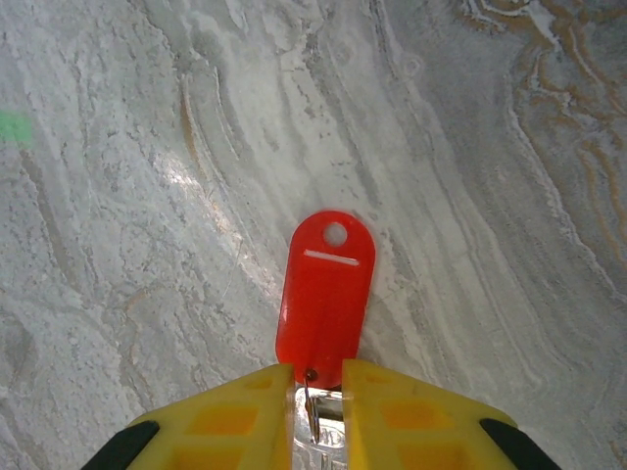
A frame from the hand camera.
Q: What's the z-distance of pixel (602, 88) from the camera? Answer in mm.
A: It's 79 mm away.
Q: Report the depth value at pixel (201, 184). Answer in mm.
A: Somewhere near 106 mm.
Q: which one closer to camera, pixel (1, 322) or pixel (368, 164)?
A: Pixel (368, 164) is nearer the lens.
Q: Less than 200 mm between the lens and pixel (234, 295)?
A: yes
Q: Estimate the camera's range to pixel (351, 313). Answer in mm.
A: Somewhere near 99 mm.
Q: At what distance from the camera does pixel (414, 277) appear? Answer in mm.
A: Around 96 mm.
